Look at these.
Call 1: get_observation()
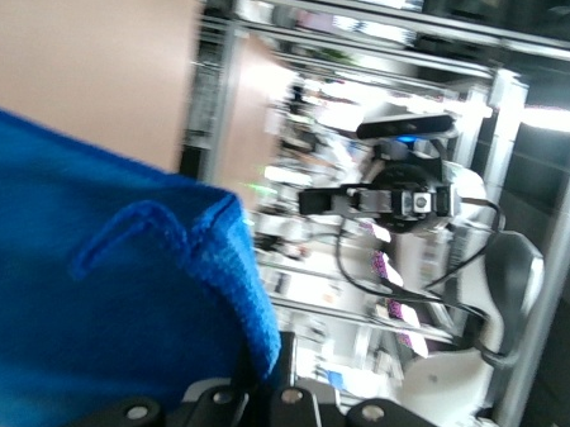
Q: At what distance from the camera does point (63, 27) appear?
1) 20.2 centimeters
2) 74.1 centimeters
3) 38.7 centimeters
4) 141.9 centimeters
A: 2) 74.1 centimeters
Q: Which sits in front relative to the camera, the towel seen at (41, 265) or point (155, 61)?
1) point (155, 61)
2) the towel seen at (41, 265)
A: 2) the towel seen at (41, 265)
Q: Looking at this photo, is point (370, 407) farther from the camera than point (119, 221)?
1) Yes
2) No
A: 2) No
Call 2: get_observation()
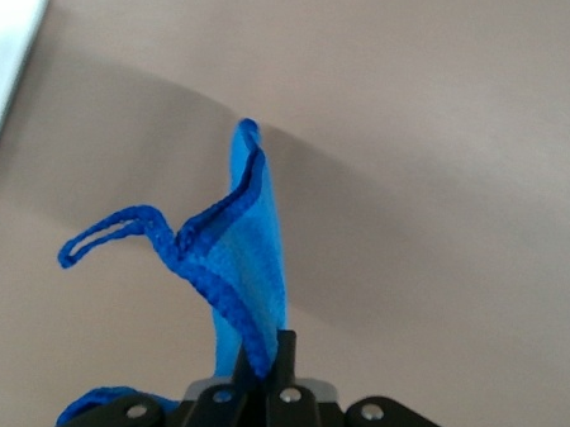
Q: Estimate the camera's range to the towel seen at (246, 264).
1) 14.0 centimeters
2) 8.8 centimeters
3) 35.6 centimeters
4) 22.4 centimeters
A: 1) 14.0 centimeters
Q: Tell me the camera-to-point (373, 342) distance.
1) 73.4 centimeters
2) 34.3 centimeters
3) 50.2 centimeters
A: 3) 50.2 centimeters
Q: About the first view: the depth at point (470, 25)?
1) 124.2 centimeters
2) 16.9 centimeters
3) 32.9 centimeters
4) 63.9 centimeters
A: 1) 124.2 centimeters
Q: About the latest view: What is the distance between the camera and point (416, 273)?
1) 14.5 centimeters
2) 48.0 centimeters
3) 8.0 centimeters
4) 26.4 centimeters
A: 2) 48.0 centimeters
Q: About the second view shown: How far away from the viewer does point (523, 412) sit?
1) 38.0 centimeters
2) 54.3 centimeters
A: 2) 54.3 centimeters
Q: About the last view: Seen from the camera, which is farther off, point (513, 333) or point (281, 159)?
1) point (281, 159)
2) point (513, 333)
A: 2) point (513, 333)
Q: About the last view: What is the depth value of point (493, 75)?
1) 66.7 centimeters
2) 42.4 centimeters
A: 2) 42.4 centimeters
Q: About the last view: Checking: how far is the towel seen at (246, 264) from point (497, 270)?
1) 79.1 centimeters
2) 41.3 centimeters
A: 2) 41.3 centimeters
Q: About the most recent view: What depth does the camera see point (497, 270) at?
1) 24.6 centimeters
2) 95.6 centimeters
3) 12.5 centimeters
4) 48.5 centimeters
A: 4) 48.5 centimeters
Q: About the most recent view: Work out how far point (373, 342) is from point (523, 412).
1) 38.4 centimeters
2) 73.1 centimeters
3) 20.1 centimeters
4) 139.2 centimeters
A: 3) 20.1 centimeters
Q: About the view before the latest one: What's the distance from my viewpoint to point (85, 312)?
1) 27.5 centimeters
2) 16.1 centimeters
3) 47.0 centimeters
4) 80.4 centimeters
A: 2) 16.1 centimeters
